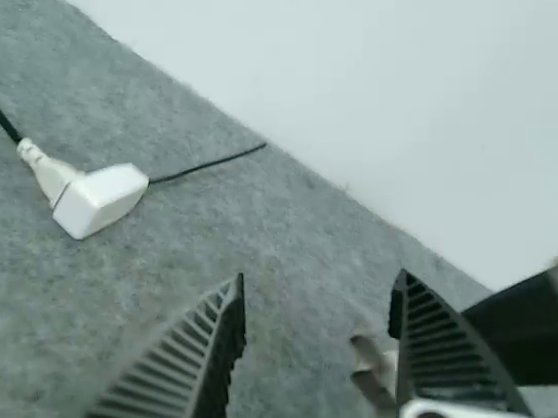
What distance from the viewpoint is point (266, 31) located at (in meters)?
0.43

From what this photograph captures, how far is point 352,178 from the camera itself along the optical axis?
49.8 centimetres

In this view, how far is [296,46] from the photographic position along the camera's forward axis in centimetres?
43.7

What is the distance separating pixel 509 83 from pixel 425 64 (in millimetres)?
77

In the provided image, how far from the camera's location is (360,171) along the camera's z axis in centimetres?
49.2

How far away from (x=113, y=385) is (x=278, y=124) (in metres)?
0.41

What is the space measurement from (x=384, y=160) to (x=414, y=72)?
0.09 m

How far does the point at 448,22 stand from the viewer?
15.86 inches

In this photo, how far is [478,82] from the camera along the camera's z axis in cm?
42.3

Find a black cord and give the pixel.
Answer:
(206, 165)

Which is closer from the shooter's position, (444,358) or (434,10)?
(444,358)

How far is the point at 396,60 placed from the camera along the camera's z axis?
0.43 m

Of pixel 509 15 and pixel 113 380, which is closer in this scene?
pixel 113 380

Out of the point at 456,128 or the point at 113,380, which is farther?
the point at 456,128

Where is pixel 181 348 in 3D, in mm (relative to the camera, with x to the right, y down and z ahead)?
(-19, 27, 92)

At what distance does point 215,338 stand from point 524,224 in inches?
18.85

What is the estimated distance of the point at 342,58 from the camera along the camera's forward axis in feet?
1.44

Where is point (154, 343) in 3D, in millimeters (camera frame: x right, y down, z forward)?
(-25, 27, 93)
